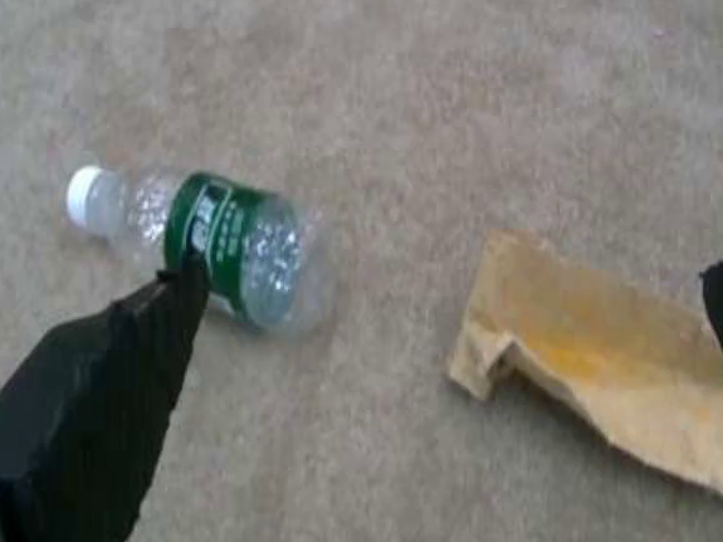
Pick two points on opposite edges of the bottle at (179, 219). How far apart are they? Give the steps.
Actual size ≈ 17.6 cm
Edge pixels: (77, 172), (332, 291)
Size in pixels = sqrt((332 - 77)^2 + (291 - 172)^2) = 281 px
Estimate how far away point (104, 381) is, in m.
0.09
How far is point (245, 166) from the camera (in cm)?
44.9
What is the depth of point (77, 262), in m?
0.40
